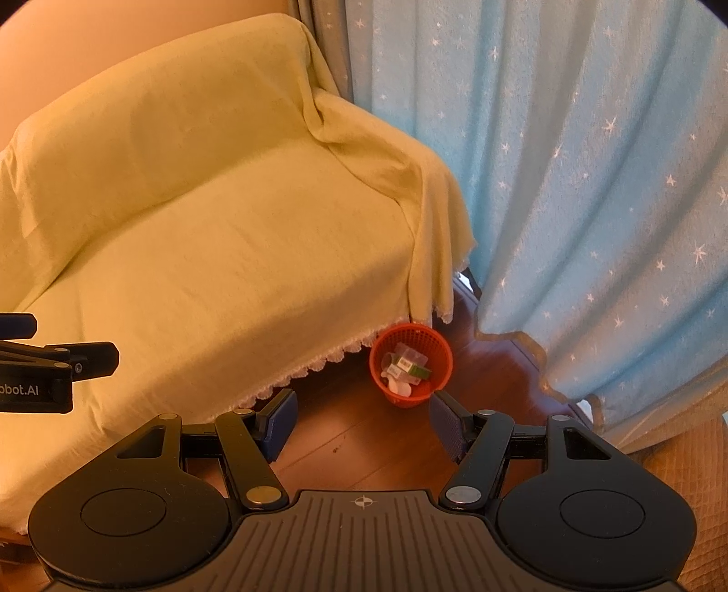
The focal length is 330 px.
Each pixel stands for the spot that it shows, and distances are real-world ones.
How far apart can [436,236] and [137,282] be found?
0.721 m

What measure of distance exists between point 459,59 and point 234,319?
75.6 centimetres

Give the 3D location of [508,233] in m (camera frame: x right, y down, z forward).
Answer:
(0.375, -0.193, 0.734)

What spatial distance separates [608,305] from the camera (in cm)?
58.9

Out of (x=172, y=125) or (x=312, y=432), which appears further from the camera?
(x=312, y=432)

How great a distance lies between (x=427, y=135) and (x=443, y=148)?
0.055m

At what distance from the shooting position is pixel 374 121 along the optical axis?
738mm

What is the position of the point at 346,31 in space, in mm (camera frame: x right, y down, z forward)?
(-15, -826, 732)

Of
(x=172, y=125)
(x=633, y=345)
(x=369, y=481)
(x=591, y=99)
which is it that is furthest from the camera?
(x=369, y=481)

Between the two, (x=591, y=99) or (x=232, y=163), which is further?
(x=232, y=163)

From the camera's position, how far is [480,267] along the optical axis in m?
0.942

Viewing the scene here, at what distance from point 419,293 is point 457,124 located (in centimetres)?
43.9

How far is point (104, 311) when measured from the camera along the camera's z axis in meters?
0.658

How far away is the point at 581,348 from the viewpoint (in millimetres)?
691

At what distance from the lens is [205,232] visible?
760mm

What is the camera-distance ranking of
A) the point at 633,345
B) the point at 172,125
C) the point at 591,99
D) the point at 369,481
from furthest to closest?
the point at 369,481, the point at 172,125, the point at 633,345, the point at 591,99

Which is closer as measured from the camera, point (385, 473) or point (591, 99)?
point (591, 99)

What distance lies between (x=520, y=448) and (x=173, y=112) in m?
0.969

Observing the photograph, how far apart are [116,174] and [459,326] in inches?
43.87

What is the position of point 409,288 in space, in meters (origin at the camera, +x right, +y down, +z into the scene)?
(0.144, -0.067, 0.845)

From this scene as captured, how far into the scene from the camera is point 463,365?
996 millimetres

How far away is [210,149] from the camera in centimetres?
81.4

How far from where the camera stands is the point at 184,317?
0.647m
